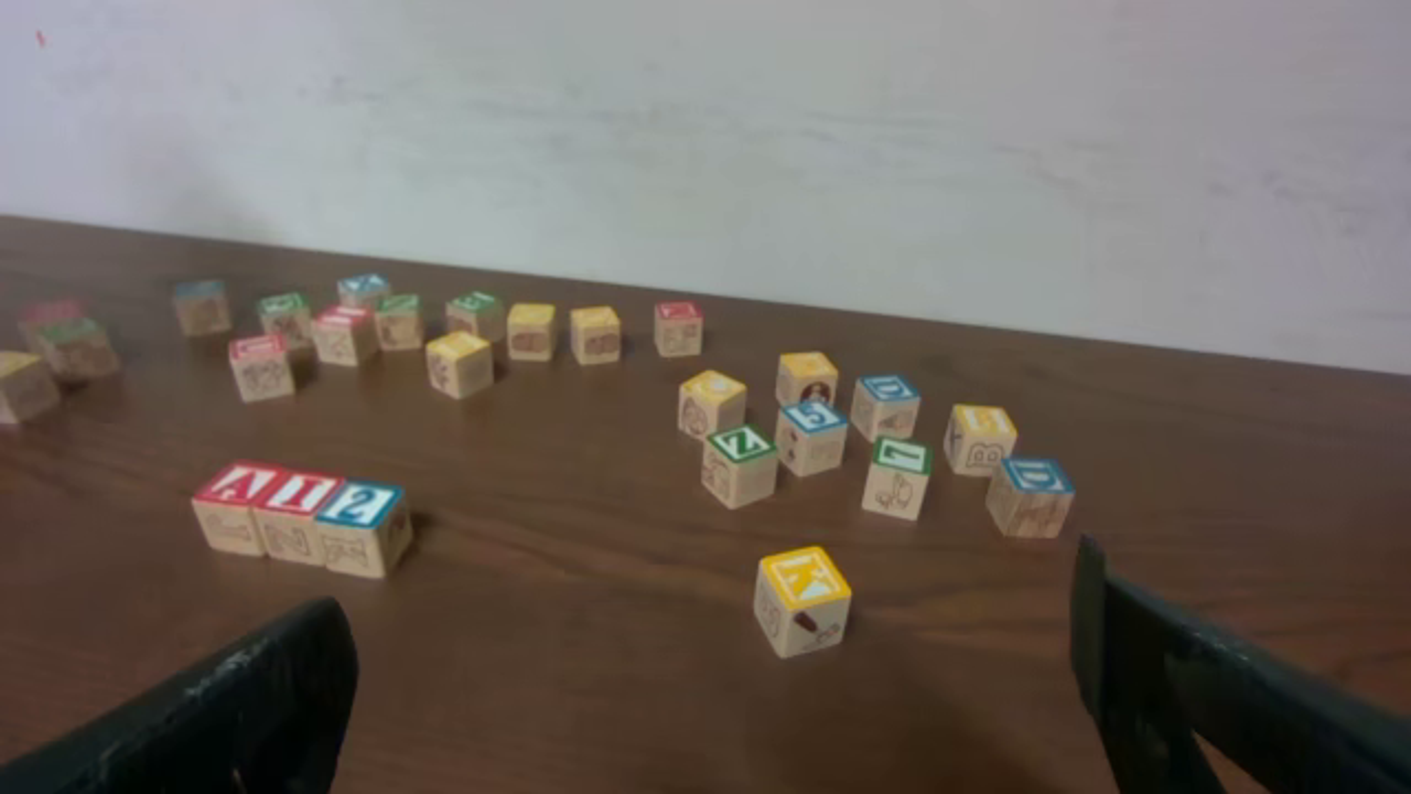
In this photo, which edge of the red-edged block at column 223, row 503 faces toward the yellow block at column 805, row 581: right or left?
right
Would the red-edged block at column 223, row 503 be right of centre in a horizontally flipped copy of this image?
yes
